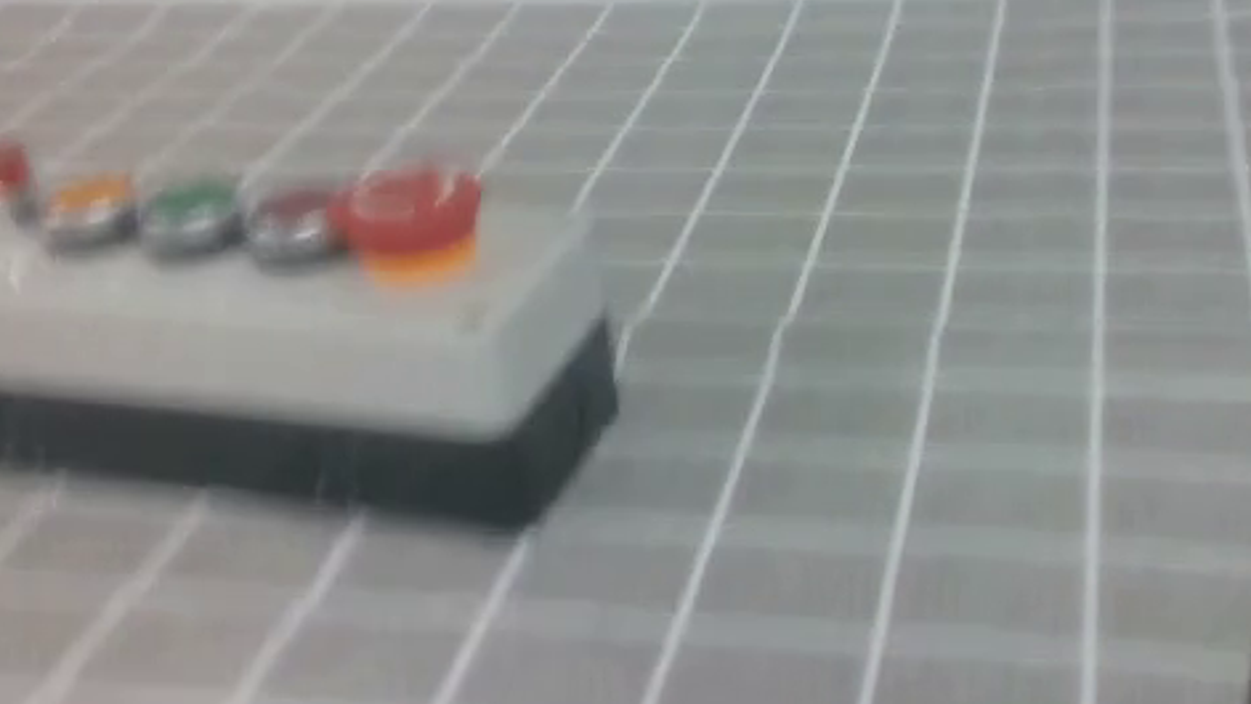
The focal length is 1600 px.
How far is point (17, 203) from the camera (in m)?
0.45
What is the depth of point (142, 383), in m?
0.43
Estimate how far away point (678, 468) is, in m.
0.44
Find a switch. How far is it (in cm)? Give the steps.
Location: (274, 333)
Edges: (246, 487), (286, 179)
Apparent size = sqrt((286 - 246)**2 + (487 - 179)**2) = 311 px
Actual size ~ 8.4 cm
Distance = focal length * actual size / apparent size = 1600 * 8.4 / 311 = 43.2 cm
